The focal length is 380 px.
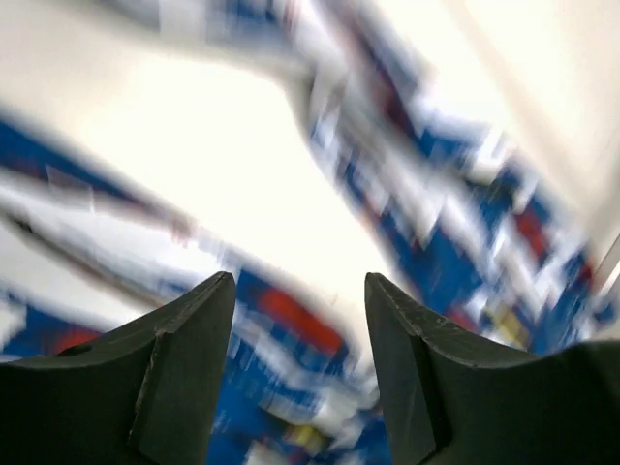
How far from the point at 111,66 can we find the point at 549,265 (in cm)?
56.6

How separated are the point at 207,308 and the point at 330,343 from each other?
0.856ft

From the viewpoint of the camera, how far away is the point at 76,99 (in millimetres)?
210

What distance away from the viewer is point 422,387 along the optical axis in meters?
0.07

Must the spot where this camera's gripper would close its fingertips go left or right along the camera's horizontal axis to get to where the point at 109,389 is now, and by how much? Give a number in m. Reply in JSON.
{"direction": "left", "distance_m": 0.026}

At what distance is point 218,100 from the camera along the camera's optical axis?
0.25 metres

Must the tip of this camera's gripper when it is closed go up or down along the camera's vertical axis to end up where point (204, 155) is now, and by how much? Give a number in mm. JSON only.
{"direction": "up", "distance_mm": 72}

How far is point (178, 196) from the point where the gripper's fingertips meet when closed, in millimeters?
140

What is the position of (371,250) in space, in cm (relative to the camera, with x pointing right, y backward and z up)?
(5.4, -35.1, -1.2)

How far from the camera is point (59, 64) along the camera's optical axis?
20.2cm

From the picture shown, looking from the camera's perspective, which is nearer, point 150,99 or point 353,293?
point 150,99

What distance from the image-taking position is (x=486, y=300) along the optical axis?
0.47 m

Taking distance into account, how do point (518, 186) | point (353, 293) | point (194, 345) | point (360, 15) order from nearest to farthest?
point (194, 345), point (360, 15), point (353, 293), point (518, 186)

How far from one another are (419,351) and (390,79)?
287mm

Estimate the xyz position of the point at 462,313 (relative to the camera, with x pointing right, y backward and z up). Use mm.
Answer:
(179, -451, -90)

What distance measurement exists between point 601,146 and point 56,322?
65.4 centimetres

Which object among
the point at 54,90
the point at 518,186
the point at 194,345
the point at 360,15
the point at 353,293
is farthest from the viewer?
the point at 518,186

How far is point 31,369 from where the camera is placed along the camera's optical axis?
4.2 centimetres

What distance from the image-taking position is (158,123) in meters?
0.23

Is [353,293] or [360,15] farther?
[353,293]

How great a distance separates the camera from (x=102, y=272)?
241mm

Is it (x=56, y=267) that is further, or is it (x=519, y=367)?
(x=56, y=267)

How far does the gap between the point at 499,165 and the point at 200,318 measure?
1.328 feet

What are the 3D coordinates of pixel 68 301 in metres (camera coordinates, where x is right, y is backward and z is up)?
(-0.153, -0.236, -0.040)

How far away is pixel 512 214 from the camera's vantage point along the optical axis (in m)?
0.45

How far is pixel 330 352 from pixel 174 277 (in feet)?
0.55

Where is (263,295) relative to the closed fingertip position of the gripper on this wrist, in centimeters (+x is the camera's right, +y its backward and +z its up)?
(-3.3, -15.6, -3.0)
